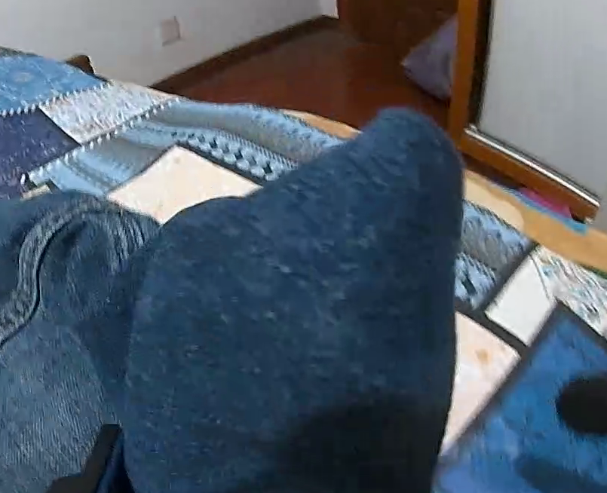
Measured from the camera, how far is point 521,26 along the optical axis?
36.13 inches

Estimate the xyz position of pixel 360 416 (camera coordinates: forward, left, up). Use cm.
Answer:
(6.5, -0.9, -2.5)

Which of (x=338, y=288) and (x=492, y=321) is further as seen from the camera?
(x=492, y=321)

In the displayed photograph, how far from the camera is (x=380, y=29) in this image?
1845 millimetres

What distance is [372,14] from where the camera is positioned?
1833 millimetres

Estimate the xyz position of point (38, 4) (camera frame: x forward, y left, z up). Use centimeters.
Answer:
(111.0, 74.8, 78.6)

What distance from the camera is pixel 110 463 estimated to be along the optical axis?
0.080 m

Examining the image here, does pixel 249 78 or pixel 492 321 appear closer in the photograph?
pixel 492 321

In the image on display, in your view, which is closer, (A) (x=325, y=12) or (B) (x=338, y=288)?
(B) (x=338, y=288)

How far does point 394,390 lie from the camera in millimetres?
68

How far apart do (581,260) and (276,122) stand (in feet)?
0.812

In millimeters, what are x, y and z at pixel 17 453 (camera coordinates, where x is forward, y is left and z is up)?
(100, 78, -56)

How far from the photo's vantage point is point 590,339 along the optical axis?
199mm

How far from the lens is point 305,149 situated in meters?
0.331

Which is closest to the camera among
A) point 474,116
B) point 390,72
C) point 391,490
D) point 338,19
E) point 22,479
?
point 391,490

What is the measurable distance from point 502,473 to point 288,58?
1.888 meters

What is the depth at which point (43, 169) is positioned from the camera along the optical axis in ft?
1.333

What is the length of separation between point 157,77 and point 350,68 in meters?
0.724

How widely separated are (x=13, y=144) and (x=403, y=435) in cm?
51.7

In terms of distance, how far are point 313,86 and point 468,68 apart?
683 millimetres

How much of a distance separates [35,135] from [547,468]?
21.56 inches

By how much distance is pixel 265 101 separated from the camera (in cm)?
154.8

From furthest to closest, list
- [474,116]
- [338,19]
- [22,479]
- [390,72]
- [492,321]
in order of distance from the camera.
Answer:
[338,19], [390,72], [474,116], [492,321], [22,479]
